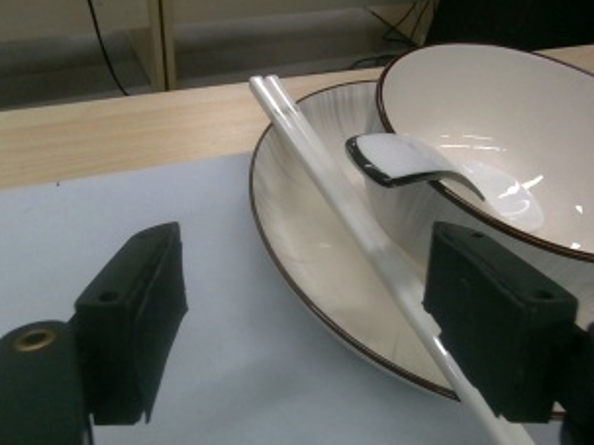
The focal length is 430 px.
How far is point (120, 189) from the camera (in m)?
0.206
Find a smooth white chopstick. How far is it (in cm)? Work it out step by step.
Pixel: (393, 267)
Edges: (382, 278), (408, 261)
Apparent size = √((408 - 382)² + (278 - 261)²) = 31 px
True size ≈ 1.1 cm
Depth = focal length · true size / apparent size = 430 · 1.1 / 31 = 15.3 cm
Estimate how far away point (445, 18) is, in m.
1.186
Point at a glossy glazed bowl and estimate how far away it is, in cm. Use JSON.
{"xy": [510, 112], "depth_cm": 18.3}
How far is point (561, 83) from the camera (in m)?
0.177
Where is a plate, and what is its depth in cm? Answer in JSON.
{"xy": [324, 267], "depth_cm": 17.9}
